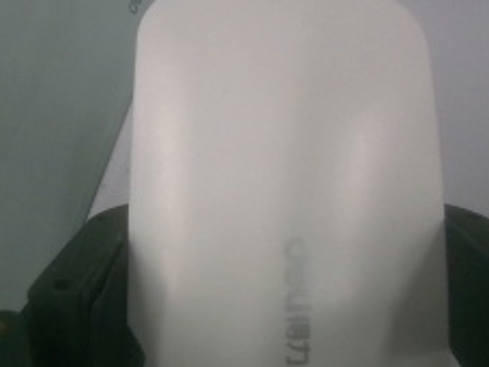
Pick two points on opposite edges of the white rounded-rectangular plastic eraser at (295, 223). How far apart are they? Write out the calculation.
Physical size ≈ 5.6 cm
Endpoints: (131, 223), (440, 223)
Apparent size = 440 − 131 = 309 px
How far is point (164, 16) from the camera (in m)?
0.086
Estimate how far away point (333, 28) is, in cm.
8.7
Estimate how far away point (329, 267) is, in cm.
7.9
